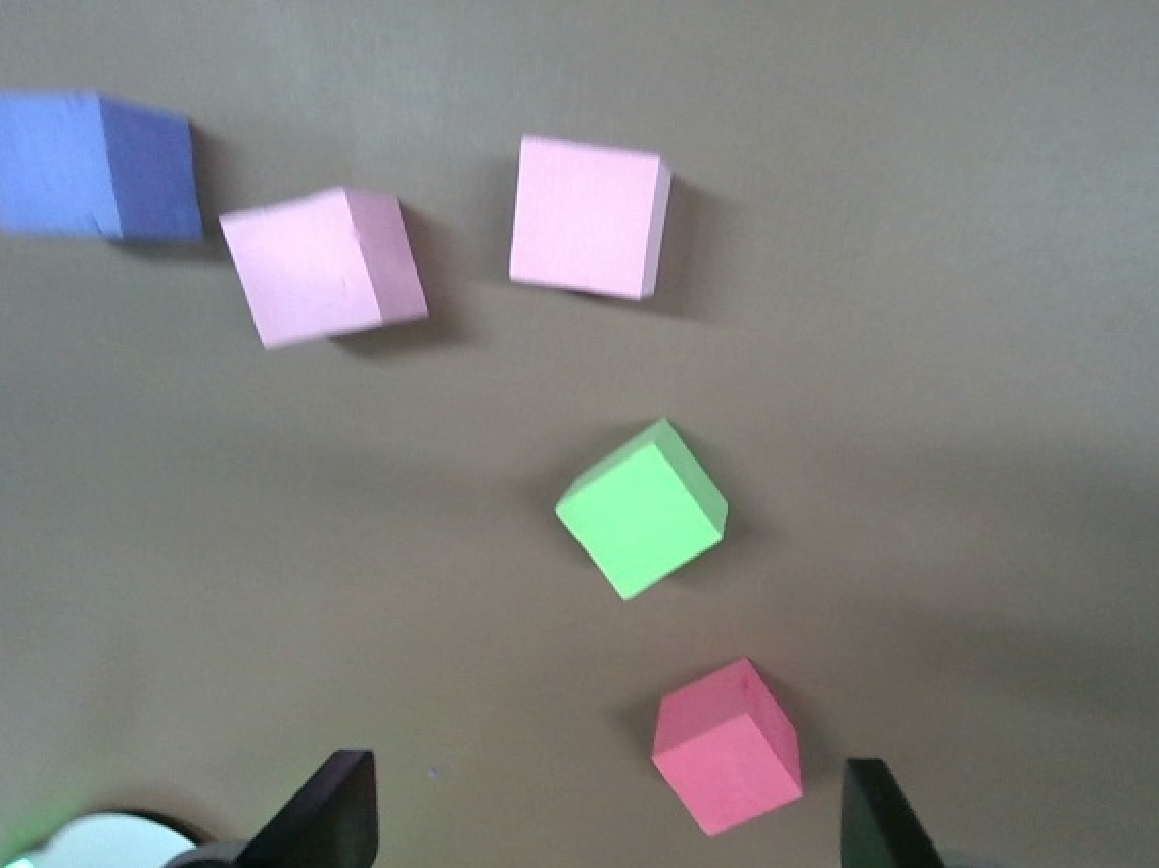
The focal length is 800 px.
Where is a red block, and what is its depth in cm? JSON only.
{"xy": [726, 748], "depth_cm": 41.6}
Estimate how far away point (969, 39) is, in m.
0.361
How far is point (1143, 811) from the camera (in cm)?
47.1
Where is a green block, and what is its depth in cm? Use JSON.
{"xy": [638, 509], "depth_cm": 38.0}
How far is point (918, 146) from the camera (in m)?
0.376
